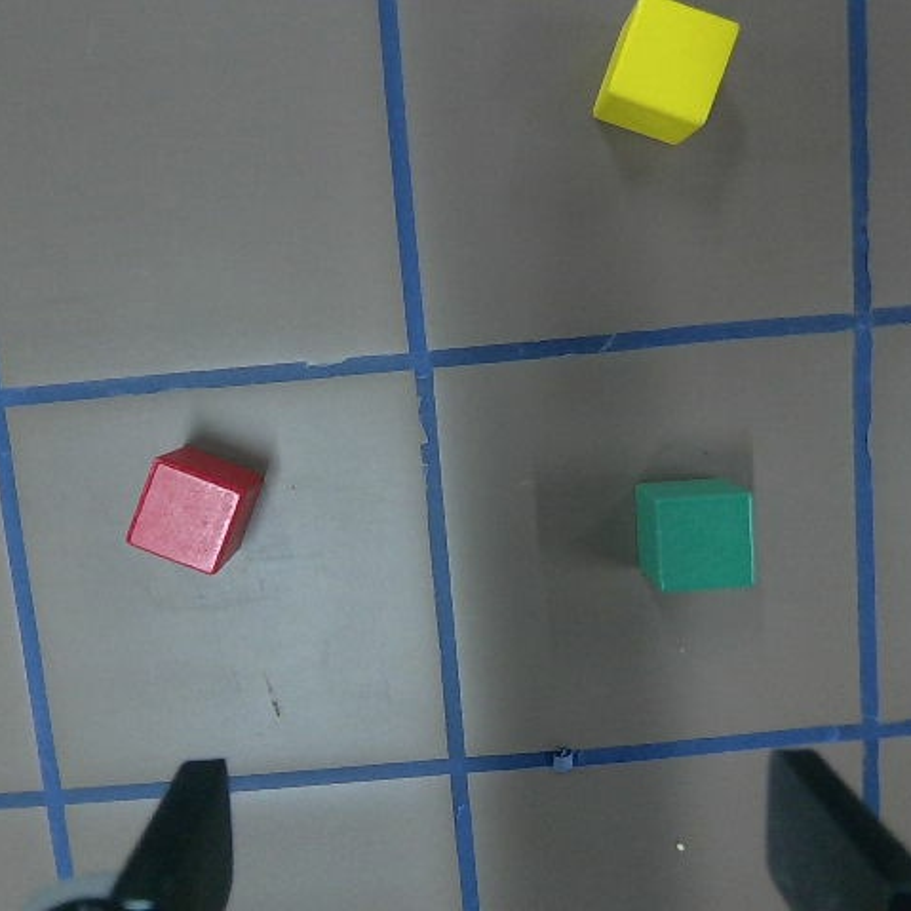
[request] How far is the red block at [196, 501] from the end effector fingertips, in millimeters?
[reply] 308
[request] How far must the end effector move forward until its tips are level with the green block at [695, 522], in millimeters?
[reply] 281
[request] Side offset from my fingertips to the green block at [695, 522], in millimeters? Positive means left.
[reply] -123
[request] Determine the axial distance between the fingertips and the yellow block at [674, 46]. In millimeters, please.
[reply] 267
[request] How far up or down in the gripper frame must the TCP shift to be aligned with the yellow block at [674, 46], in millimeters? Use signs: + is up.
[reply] +220
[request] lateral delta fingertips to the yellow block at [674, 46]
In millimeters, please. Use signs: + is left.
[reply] -103
